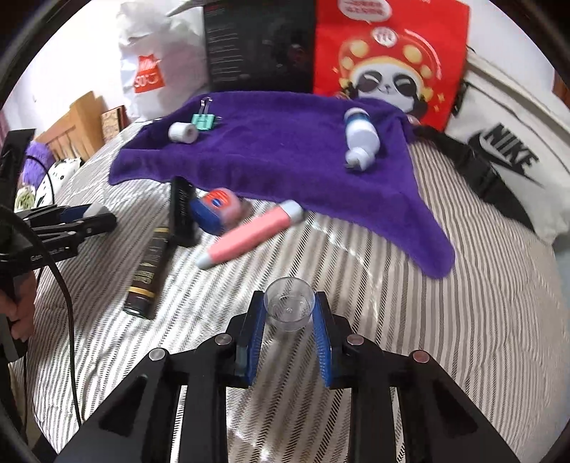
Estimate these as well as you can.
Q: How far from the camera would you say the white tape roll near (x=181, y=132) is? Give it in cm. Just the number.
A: 23.3
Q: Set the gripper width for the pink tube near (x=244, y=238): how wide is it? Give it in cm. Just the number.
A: 1.8
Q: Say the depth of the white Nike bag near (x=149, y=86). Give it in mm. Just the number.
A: 272
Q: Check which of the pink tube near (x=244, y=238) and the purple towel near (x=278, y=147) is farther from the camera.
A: purple towel
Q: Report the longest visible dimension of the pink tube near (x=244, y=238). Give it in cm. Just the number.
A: 8.7
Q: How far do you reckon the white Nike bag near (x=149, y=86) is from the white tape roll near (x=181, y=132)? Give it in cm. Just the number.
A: 20.5
